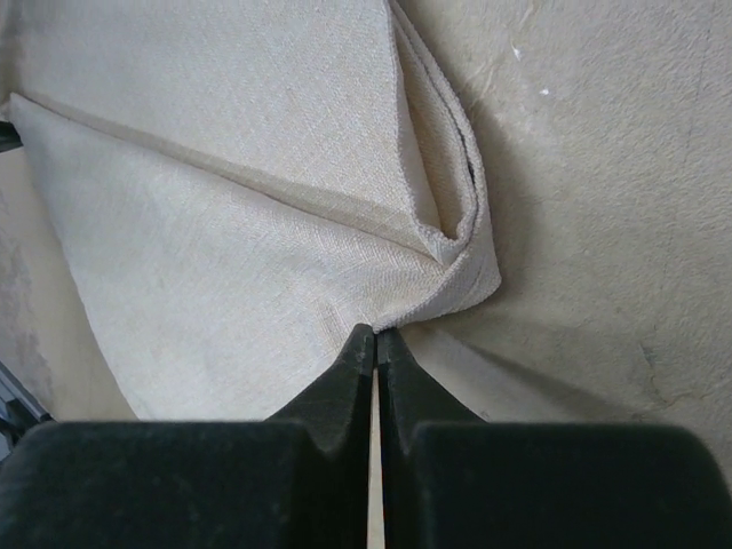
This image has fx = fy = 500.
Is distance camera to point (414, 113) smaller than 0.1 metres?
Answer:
No
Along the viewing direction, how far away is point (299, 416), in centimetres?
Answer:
That's 8.0 centimetres.
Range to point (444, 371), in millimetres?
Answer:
Roughly 159 millimetres from the viewpoint.
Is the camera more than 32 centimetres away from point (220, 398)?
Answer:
No
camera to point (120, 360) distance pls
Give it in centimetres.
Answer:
Looks like 29.1 centimetres.
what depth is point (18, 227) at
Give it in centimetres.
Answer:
It's about 38.9 centimetres away.
